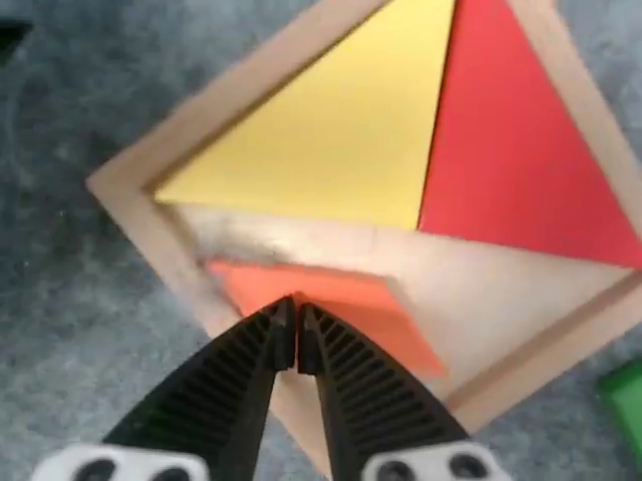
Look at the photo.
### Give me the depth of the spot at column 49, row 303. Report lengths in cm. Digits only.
12.9

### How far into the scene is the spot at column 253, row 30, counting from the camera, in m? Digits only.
0.120

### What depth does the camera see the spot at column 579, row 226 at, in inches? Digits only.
4.9

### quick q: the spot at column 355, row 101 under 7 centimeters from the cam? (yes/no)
no

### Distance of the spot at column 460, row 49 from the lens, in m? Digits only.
0.115

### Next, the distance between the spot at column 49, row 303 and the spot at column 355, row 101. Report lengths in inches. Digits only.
4.0

